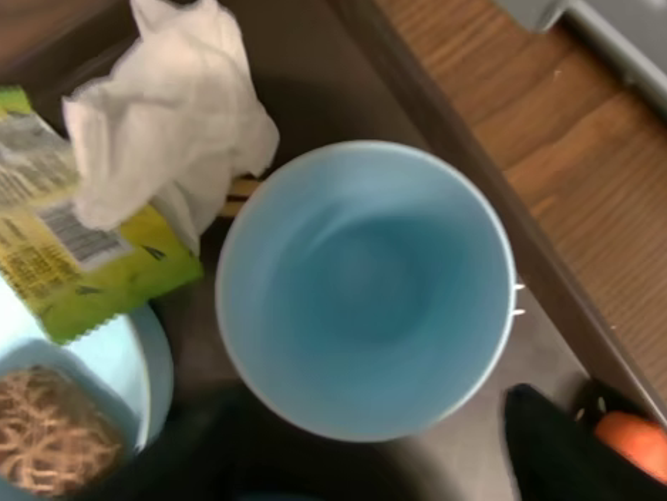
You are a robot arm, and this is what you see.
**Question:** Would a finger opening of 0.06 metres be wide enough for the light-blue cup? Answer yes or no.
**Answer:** no

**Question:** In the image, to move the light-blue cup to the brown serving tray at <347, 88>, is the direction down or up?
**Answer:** up

